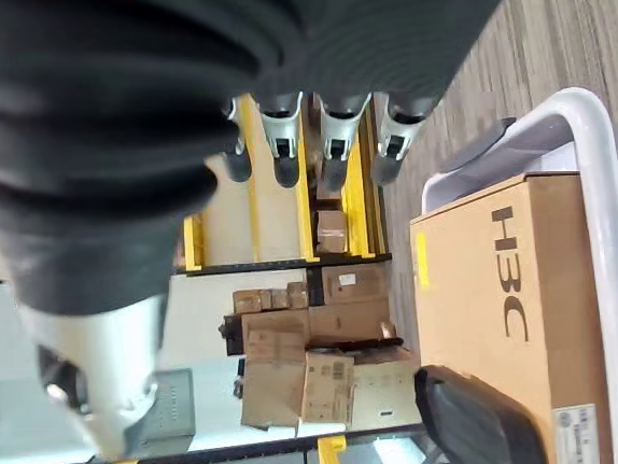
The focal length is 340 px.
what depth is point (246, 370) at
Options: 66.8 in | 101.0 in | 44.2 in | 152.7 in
66.8 in
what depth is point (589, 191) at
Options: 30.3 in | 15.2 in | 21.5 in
15.2 in
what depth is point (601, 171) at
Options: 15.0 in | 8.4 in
15.0 in
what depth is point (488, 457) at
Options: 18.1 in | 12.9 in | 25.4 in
18.1 in
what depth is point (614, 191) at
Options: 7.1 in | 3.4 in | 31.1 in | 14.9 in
14.9 in
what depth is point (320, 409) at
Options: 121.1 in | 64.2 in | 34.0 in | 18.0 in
64.2 in
